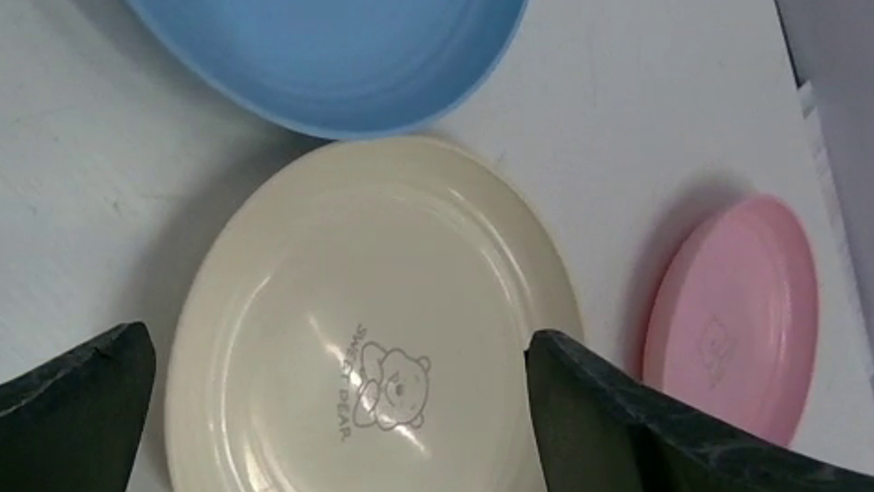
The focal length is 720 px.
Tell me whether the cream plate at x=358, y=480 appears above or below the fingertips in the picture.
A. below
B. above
A
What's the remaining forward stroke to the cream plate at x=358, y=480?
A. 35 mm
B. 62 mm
A
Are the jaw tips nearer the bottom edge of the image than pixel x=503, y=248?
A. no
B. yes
B
